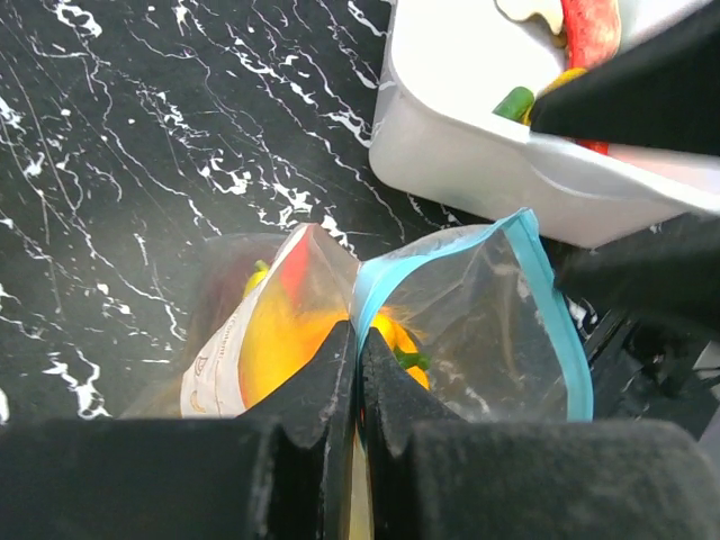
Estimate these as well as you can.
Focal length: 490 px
depth of the surface at (189, 201)
Report lengths in metres. Tell me briefly.
0.393 m from the camera.

Work out how far the surface at (65, 290) is from the camera's viewpoint. Report lengths in metres. Tell me briefly.
0.343 m, roughly.

nearer the camera? the surface at (638, 330) or the surface at (92, 352)
Tell me briefly.
The surface at (92, 352).

Distance of the surface at (581, 212) from the lens? Report lengths in metres. Tell me briefly.
Somewhere near 0.415 m.

Let me know the depth of the surface at (348, 200). Report lengths in metres. Answer in a sentence.
It's 0.438 m away.

Quick check: how far is the surface at (638, 330) from the surface at (189, 201)? Report lengths in metres. Tell me briefly.
Approximately 0.440 m.

What distance is there between the surface at (581, 212) and the surface at (92, 352)? Report lengths in metres. Tell me briefly.
About 0.398 m, straight-line.

